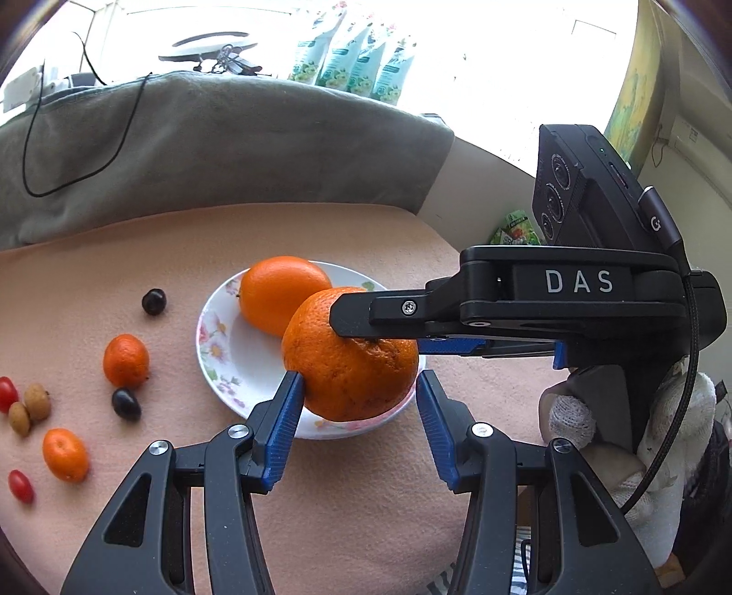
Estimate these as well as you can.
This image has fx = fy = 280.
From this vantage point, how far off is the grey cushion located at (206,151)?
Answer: About 259 millimetres
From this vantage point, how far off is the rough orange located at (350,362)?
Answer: About 117 millimetres
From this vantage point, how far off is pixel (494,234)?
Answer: About 753 millimetres
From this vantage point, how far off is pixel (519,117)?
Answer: About 1397 millimetres
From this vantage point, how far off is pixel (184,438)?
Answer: About 146 millimetres
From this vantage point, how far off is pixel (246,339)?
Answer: About 212 millimetres
